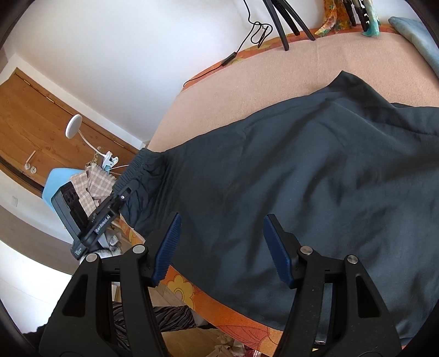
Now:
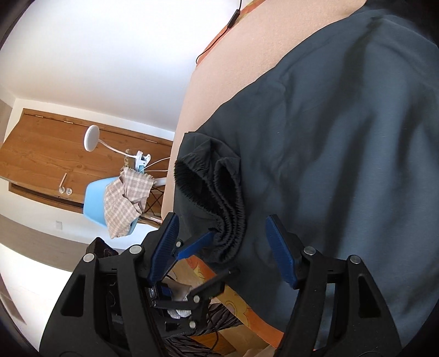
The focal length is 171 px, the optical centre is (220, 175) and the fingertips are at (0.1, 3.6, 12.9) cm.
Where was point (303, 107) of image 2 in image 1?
[253, 154]
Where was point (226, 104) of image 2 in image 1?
[200, 137]
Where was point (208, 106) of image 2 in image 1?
[184, 133]
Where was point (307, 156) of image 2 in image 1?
[246, 186]
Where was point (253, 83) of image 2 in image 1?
[225, 126]
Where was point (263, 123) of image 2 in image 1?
[223, 158]
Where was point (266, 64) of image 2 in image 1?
[239, 113]
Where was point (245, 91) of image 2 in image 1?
[218, 131]
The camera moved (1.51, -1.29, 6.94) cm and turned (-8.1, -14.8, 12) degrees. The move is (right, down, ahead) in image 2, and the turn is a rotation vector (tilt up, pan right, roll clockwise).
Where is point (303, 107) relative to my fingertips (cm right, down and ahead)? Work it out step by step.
Match in image 1: (253, 154)
Lens distortion: too large to triangulate
Estimated depth ≈ 12.7 cm
Right of the camera ≈ 7.2 cm
Down from the camera ≈ -5.9 cm
From the fingertips = (right, down, depth) - fingertips = (7.2, -5.9, 12.7) - (0.1, 3.6, 12.9) = (7.1, -9.5, -0.2) cm
Between the fingers? no
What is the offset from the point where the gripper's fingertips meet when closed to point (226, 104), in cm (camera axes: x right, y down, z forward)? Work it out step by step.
Match in image 1: (200, 137)
Lens distortion: small
With the camera's turn undone = (200, 137) rotated by (8.1, 14.8, -12) degrees = (234, 111)
Disparity in x = 234 - 226 = 8 px, too small to triangulate
Estimated depth ≈ 23.6 cm
Right of the camera ≈ 0.8 cm
Down from the camera ≈ -10.4 cm
From the fingertips = (right, down, depth) - fingertips = (0.8, -10.4, 23.6) - (0.1, 3.6, 12.9) = (0.7, -14.0, 10.7) cm
Between the fingers? no
